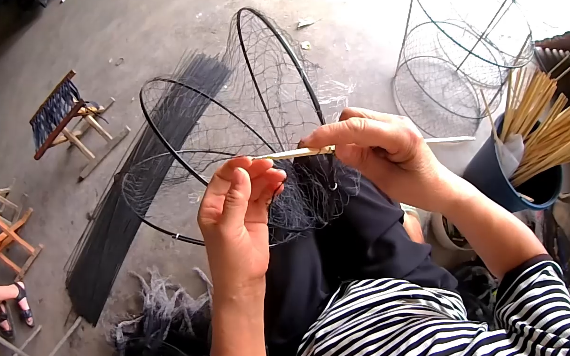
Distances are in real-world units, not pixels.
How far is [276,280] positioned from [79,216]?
96.3 cm

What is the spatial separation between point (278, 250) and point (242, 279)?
212mm

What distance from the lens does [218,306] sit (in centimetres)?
27.1

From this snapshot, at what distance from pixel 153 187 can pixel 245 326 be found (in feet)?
2.508

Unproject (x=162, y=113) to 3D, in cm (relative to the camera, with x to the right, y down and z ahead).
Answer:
(-45.9, -25.5, 102.0)

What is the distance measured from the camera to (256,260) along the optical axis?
0.912ft

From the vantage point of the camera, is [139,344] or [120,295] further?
[120,295]

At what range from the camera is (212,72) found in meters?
1.072

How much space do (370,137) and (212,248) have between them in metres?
0.174

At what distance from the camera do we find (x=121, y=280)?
33.51 inches

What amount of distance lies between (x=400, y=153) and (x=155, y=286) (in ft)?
2.777

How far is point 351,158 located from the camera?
230 millimetres

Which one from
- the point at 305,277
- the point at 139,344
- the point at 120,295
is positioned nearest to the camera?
the point at 305,277

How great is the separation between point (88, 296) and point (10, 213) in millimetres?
807

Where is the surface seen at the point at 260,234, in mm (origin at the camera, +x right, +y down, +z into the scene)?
(-25, 59, 300)

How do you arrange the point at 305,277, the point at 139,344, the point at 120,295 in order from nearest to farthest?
1. the point at 305,277
2. the point at 139,344
3. the point at 120,295

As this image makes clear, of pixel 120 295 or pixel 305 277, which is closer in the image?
pixel 305 277

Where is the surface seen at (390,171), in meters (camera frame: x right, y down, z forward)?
(0.086, -0.006, 0.225)

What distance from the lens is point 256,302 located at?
286 mm

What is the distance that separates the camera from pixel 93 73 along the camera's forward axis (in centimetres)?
122.8

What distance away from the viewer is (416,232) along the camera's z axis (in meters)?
0.676

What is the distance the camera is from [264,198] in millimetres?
310
